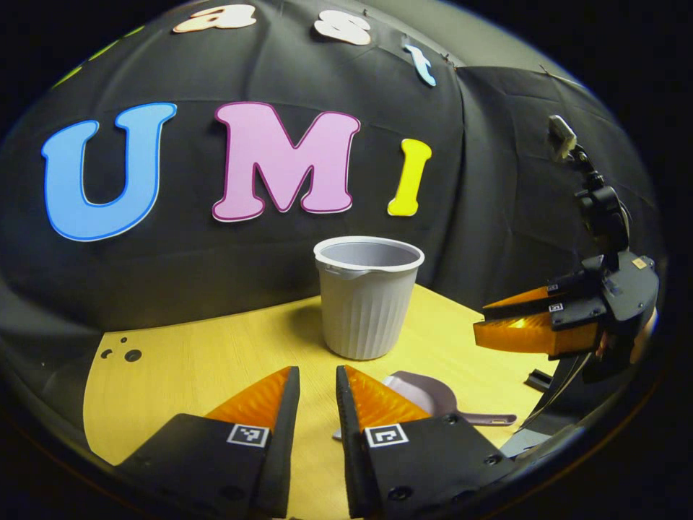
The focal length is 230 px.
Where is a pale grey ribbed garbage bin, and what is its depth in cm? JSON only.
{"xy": [367, 297], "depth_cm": 41.2}
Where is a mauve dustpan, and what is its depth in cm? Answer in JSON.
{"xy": [434, 396], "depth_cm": 33.2}
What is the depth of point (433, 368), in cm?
42.8
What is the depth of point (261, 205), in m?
0.541
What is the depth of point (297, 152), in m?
0.516
